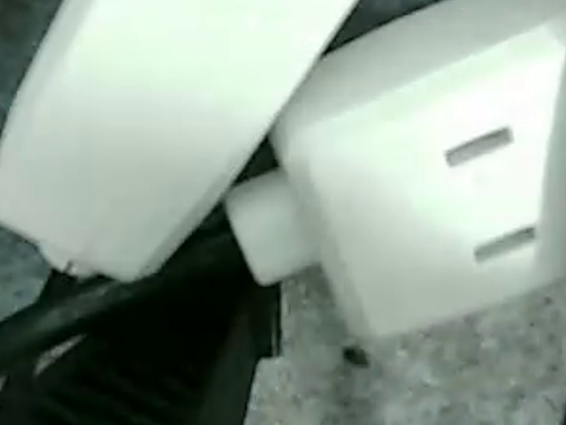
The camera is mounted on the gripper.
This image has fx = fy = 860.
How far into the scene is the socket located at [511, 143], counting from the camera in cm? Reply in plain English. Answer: Around 9.5 centimeters.
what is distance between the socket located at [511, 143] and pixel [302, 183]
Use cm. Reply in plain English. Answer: Approximately 2.3 centimeters.
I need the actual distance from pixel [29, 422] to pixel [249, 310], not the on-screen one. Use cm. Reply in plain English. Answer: They're about 3.3 centimeters apart.
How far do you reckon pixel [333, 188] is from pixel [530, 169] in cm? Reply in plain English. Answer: Roughly 2.2 centimeters.
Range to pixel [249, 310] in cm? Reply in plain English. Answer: It's roughly 11.5 centimeters from the lens.
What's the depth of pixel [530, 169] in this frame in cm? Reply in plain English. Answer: About 9.7 centimeters from the camera.
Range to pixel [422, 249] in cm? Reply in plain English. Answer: Looks like 10.2 centimeters.
